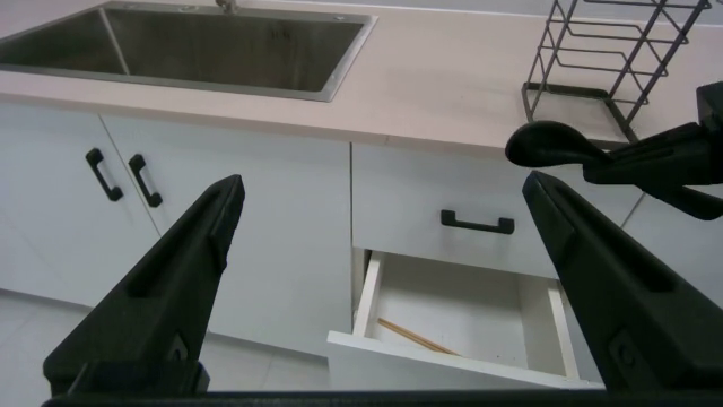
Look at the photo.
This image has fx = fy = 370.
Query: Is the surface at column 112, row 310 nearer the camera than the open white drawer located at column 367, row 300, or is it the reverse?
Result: The surface at column 112, row 310
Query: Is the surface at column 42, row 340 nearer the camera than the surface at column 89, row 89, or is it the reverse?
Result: The surface at column 89, row 89
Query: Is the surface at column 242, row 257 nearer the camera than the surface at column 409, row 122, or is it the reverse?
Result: The surface at column 409, row 122
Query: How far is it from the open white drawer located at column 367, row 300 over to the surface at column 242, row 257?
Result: 10.4 in
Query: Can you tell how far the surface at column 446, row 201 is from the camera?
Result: 20.7 in
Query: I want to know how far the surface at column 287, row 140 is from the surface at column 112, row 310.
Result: 17.6 in
